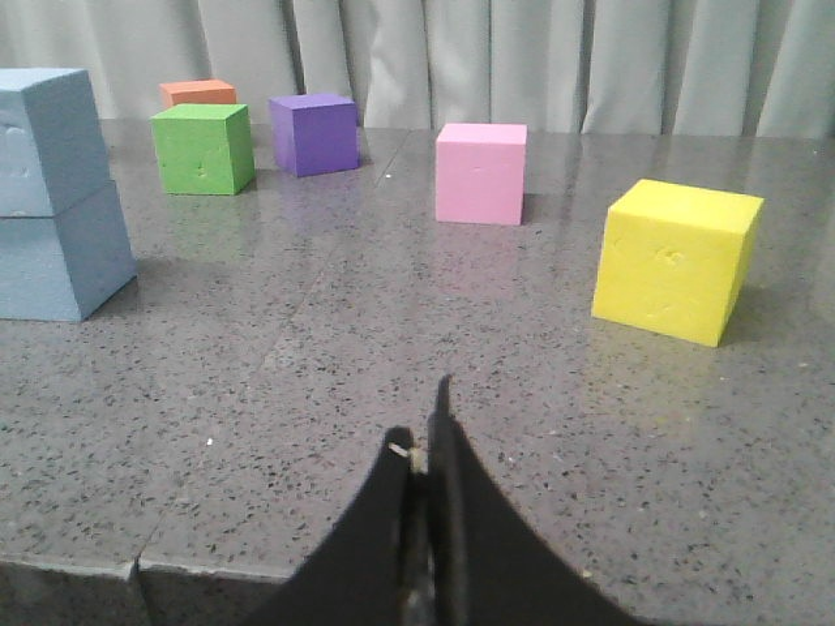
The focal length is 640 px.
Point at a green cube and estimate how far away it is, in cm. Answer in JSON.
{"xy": [201, 140], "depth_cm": 50.6}
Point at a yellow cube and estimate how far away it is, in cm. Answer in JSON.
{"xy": [676, 240], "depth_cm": 30.1}
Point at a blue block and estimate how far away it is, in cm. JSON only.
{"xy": [54, 153], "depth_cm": 30.8}
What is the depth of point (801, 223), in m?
0.465
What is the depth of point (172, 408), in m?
0.269
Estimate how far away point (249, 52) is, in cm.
73.8
